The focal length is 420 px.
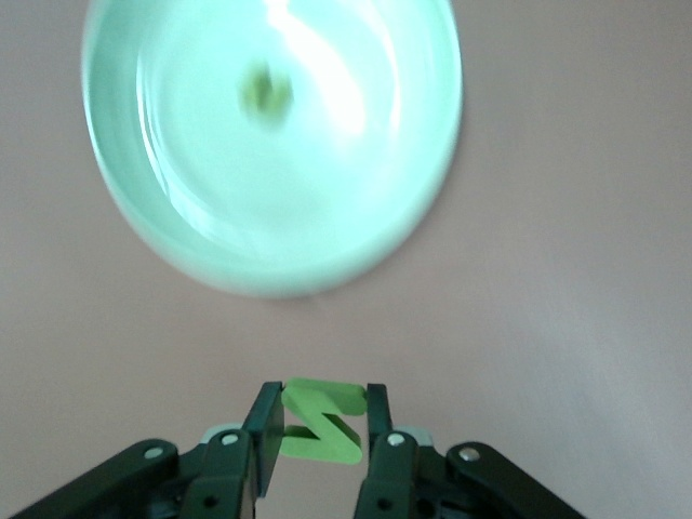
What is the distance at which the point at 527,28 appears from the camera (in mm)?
212

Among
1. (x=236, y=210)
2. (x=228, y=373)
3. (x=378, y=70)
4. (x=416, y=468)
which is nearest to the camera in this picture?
(x=416, y=468)

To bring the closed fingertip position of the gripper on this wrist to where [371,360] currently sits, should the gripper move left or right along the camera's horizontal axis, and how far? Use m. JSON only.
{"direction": "right", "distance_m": 0.023}

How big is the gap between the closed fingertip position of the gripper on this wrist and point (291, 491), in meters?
0.141

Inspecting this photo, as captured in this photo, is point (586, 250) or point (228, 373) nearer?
point (586, 250)

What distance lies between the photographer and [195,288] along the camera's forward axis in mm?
260

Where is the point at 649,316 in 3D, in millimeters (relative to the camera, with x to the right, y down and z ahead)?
(163, 28, 226)

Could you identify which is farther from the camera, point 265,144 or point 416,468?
point 265,144

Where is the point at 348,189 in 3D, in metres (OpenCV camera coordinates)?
(0.000, -0.041, 0.229)

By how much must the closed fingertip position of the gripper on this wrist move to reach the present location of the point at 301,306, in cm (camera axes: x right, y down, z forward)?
(-1.9, -3.7, 8.8)

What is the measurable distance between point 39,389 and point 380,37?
1.036 ft

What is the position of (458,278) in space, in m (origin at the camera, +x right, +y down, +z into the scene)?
(0.062, 0.008, 0.237)

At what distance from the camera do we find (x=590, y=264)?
22.6cm

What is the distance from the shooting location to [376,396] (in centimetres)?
14.9

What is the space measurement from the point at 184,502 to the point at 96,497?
2.3 cm

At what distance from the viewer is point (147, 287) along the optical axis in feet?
0.867

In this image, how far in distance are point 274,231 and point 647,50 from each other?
0.213m

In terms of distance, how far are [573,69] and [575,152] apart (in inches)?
1.64

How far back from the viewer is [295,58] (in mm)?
224

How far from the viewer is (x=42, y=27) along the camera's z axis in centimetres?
24.8

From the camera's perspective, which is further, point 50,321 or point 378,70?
point 50,321

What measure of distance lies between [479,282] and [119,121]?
0.222 meters

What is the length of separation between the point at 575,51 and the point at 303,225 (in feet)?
0.549

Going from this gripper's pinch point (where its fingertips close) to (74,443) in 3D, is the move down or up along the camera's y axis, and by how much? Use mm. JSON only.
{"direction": "down", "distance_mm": 63}

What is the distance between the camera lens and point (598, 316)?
22.9cm

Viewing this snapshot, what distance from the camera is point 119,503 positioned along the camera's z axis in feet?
0.310

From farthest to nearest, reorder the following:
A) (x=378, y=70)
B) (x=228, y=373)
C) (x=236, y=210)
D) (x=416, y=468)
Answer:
(x=228, y=373), (x=236, y=210), (x=378, y=70), (x=416, y=468)
